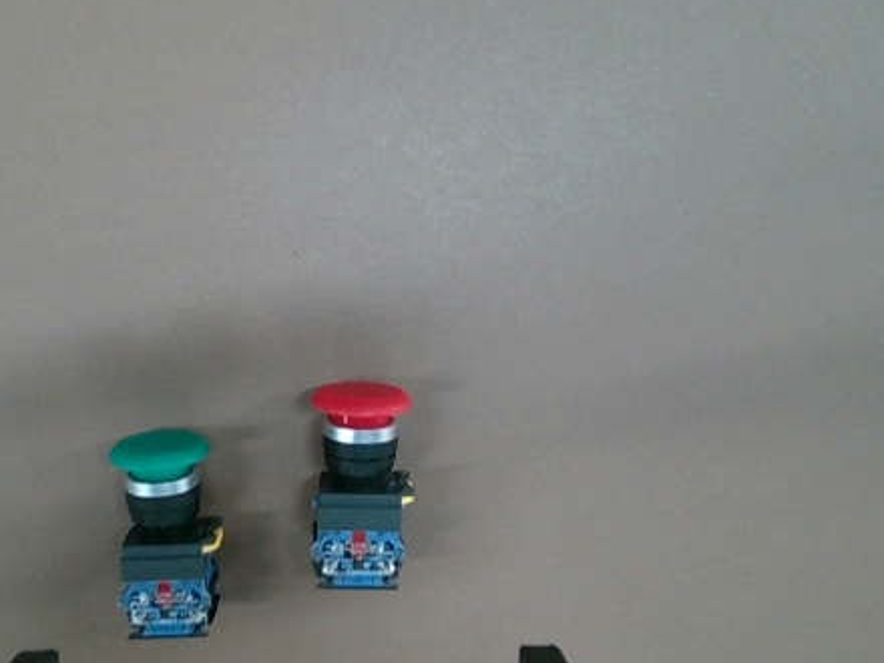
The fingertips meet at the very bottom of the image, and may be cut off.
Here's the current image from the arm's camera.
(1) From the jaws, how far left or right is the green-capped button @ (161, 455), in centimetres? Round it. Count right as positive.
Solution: -6
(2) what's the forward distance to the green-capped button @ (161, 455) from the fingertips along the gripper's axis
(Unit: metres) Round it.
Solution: 0.14
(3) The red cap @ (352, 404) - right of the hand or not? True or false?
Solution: true
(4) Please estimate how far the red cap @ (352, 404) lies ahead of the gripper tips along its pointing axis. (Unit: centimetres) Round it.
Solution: 14
